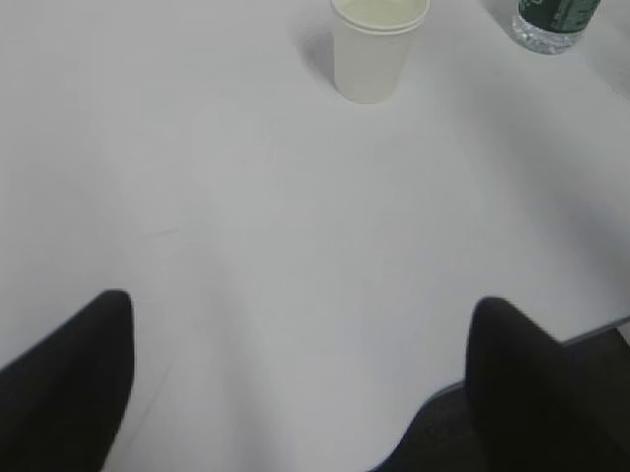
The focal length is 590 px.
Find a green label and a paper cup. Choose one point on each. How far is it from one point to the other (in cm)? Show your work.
Green label: at (557, 3), depth ≈ 47.4 cm
Paper cup: at (381, 5), depth ≈ 45.3 cm
Difference in the image plane ≈ 14.3 cm
Depth difference = 47.4 - 45.3 = 2.1 cm
Total distance = sqrt(difference in the image plane^2 + depth difference^2) = sqrt(14.3^2 + 2.1^2) = 14.5 cm
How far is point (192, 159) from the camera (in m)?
0.432
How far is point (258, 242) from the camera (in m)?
0.388
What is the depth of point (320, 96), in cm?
47.7
